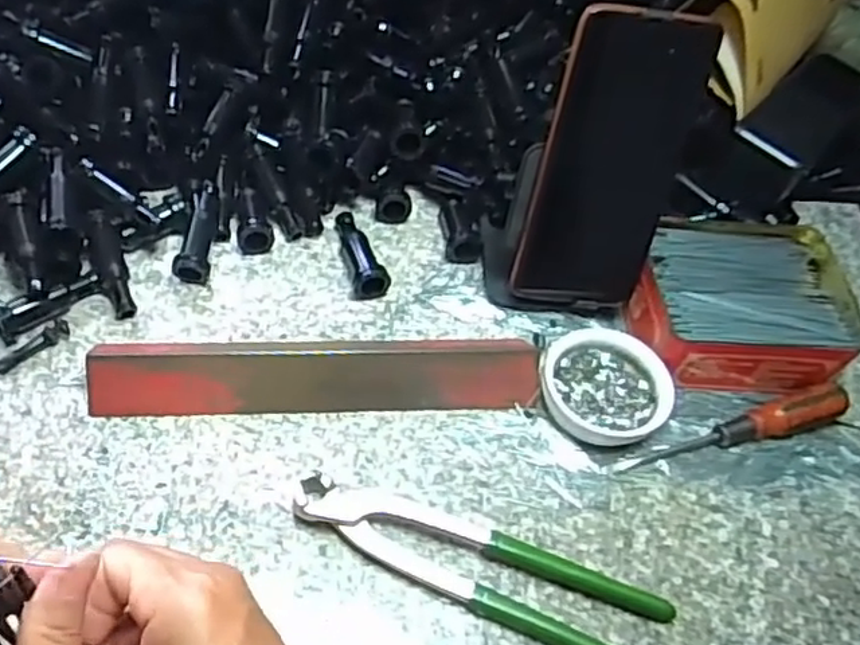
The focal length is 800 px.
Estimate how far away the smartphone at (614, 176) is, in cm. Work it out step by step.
Edges: (654, 11), (568, 308)
Physical span across the view ≈ 17.7 cm
Apparent span = √((654 - 568)² + (308 - 11)²) = 309 px
Depth = focal length · physical span / apparent span = 800 · 17.7 / 309 = 45.8 cm
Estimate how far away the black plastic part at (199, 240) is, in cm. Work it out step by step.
Edges: (207, 184), (188, 284)
Physical span across the view ≈ 6.6 cm
Apparent span = √((207 - 188)² + (284 - 184)²) = 102 px
Depth = focal length · physical span / apparent span = 800 · 6.6 / 102 = 51.8 cm
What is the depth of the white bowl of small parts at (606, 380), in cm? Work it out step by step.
Edges: (539, 387), (675, 387)
Physical span across the view ≈ 8.0 cm
Apparent span = 675 - 539 = 136 px
Depth = focal length · physical span / apparent span = 800 · 8.0 / 136 = 47.1 cm
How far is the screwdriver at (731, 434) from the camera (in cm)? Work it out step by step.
Edges: (614, 464), (850, 401)
Physical span across the view ≈ 14.2 cm
Apparent span = √((850 - 614)² + (464 - 401)²) = 244 px
Depth = focal length · physical span / apparent span = 800 · 14.2 / 244 = 46.6 cm
